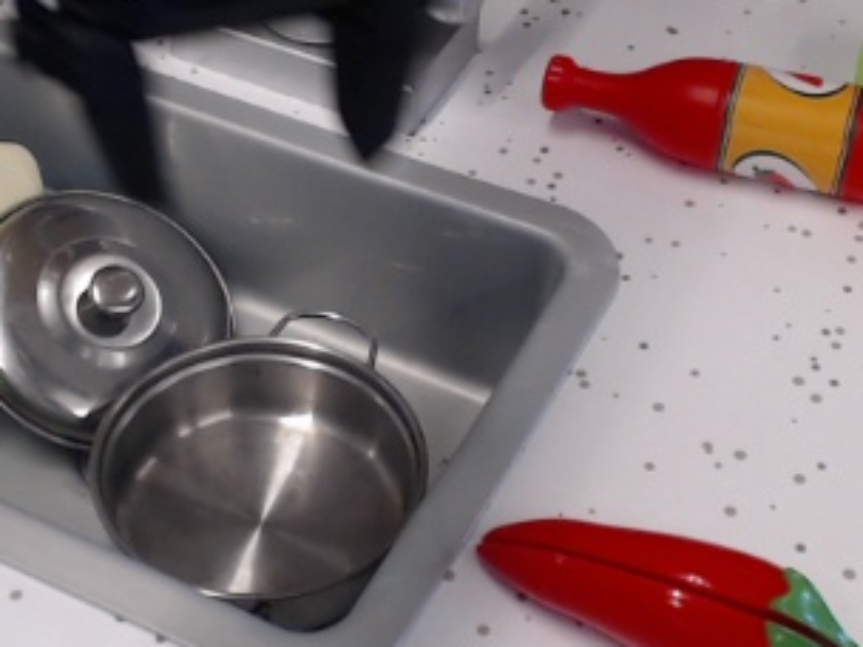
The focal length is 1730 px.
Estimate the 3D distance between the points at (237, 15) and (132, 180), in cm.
4.5
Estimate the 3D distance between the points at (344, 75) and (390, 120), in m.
0.019
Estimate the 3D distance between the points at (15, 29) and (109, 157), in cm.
3.6
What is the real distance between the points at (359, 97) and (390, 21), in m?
0.024
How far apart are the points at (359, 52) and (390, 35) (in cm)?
0.8
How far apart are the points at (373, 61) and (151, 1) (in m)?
0.050
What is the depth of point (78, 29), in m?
0.362
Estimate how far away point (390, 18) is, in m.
0.378
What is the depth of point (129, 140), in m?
0.383
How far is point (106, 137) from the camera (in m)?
0.381
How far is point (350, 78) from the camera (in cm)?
40.2
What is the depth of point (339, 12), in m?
0.399
